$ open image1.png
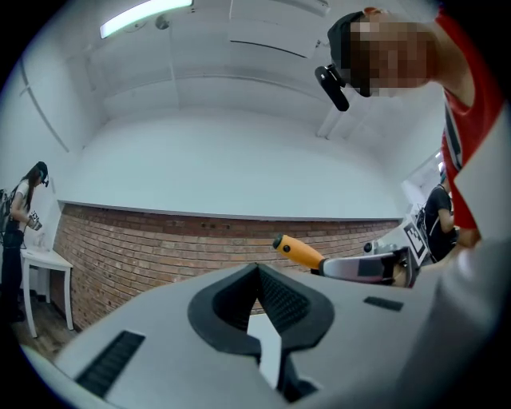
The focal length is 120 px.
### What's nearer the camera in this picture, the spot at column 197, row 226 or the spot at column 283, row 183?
The spot at column 197, row 226 is closer to the camera.

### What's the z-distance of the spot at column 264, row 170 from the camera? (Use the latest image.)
Roughly 43.4 inches.

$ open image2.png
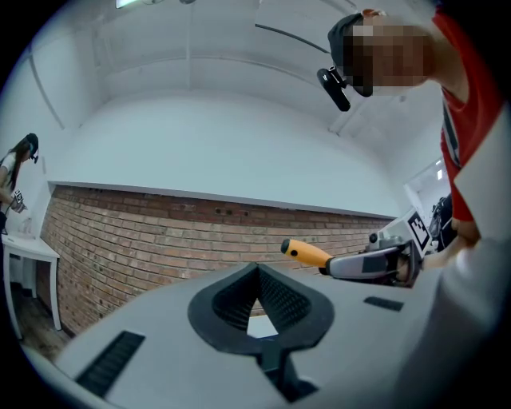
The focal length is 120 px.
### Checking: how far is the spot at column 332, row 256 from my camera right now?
34.5 inches, roughly.

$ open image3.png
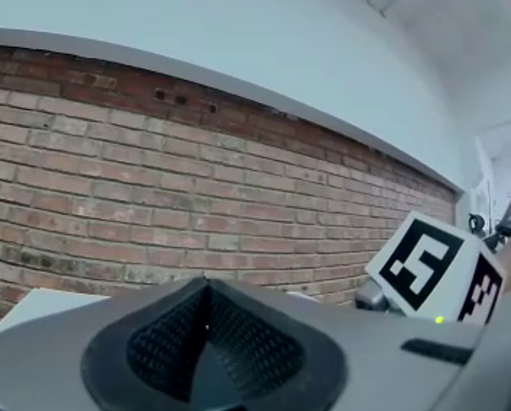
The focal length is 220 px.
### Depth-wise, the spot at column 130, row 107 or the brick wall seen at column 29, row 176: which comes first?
the brick wall seen at column 29, row 176

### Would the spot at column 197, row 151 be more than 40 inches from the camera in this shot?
no

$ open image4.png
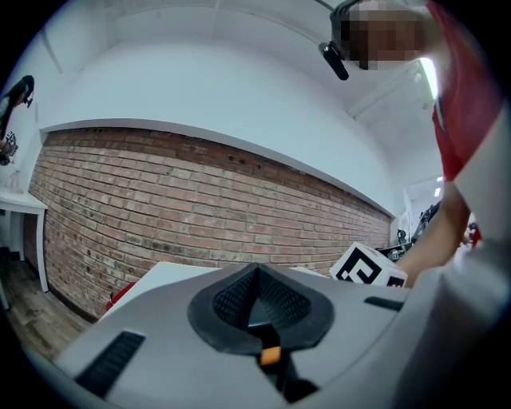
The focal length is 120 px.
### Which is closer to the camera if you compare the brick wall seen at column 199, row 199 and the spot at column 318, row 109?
The brick wall seen at column 199, row 199 is closer to the camera.

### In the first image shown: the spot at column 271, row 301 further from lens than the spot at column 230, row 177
no

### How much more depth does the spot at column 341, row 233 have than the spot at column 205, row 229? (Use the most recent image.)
Around 15.6 inches deeper.

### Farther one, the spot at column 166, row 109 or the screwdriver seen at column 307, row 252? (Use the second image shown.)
The farther one is the spot at column 166, row 109.

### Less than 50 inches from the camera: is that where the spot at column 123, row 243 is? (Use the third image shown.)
yes

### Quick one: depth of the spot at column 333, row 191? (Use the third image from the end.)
39.2 inches.

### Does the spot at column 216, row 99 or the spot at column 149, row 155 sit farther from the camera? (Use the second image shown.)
That would be the spot at column 216, row 99.

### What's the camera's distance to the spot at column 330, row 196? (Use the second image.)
Roughly 37.4 inches from the viewpoint.

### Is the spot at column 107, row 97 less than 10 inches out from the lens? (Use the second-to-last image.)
no

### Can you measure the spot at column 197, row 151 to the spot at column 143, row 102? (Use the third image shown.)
Best guess: 9.8 inches.

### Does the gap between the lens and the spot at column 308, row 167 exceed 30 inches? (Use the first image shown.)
yes

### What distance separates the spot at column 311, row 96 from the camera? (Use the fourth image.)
Roughly 40.3 inches.

